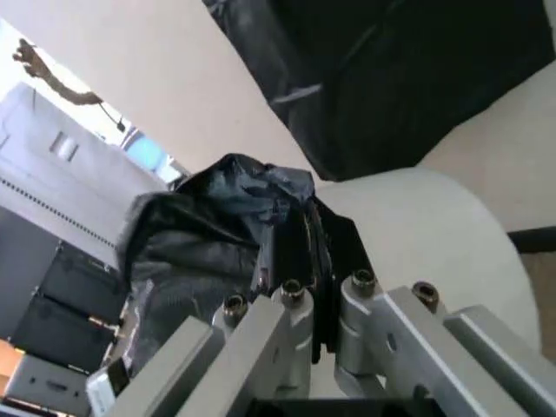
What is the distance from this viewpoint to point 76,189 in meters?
1.12

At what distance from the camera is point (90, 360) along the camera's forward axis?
9.329 ft

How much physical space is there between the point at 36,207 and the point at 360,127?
1.27 metres

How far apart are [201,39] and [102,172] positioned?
3.170 ft

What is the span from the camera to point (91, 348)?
285.4cm

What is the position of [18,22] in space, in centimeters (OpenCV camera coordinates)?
(-52.1, -28.7, 56.8)

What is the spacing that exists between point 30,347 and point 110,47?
10.106 ft

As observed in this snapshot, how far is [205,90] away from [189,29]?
102mm

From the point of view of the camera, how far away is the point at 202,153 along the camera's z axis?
0.69 m

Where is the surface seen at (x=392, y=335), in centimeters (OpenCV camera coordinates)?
(3.3, 2.7, 8.0)

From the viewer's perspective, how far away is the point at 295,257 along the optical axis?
0.11m

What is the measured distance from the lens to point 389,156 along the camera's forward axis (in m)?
0.35

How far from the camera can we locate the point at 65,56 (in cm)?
59.2

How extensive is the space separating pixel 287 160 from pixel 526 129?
380 mm

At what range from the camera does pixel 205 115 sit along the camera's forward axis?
581 mm

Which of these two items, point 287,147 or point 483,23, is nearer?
point 483,23

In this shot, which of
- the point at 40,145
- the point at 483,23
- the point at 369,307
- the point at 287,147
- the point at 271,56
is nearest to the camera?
the point at 369,307

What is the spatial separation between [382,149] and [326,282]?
0.28 meters

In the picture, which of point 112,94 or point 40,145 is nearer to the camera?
point 112,94

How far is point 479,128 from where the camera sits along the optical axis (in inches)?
15.25

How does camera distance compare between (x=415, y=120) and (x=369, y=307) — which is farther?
(x=415, y=120)

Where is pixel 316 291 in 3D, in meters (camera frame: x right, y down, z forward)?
(0.014, 0.021, 0.099)

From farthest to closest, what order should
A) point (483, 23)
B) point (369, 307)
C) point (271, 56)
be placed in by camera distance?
point (271, 56) > point (483, 23) > point (369, 307)
